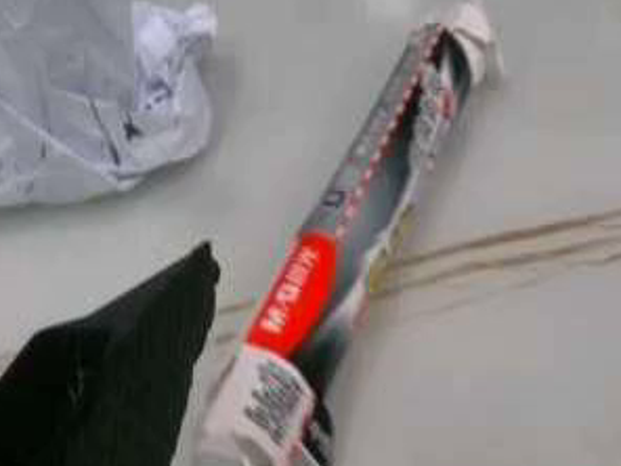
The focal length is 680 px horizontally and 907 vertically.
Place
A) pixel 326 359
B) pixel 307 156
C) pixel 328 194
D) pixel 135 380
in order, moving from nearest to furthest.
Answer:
pixel 135 380, pixel 326 359, pixel 328 194, pixel 307 156

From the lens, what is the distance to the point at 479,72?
0.974 ft

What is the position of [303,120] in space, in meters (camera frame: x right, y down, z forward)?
(-0.002, -0.038, 0.318)

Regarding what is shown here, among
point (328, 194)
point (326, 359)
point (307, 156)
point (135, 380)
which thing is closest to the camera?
point (135, 380)

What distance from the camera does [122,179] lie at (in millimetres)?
291

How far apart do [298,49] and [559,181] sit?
14.8 centimetres

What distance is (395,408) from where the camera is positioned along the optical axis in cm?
21.5

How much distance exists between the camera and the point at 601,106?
0.976 feet

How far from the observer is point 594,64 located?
12.55 inches

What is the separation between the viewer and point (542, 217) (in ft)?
0.849

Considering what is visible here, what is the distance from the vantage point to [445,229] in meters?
0.262

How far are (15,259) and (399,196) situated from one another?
15.1 centimetres

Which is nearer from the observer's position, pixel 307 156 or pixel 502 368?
pixel 502 368

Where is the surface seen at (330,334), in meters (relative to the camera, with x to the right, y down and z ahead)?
(0.007, 0.023, 0.207)

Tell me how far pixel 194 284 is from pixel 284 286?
9.5 cm

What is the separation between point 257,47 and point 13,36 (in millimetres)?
124

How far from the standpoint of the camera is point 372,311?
9.51 inches

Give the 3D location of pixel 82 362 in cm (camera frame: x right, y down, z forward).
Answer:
(-2.8, 1.2, 9.2)

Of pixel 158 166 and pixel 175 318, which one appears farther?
pixel 158 166

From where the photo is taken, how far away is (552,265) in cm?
24.2

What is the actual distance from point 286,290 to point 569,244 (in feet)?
0.367

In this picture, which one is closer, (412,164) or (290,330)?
(290,330)
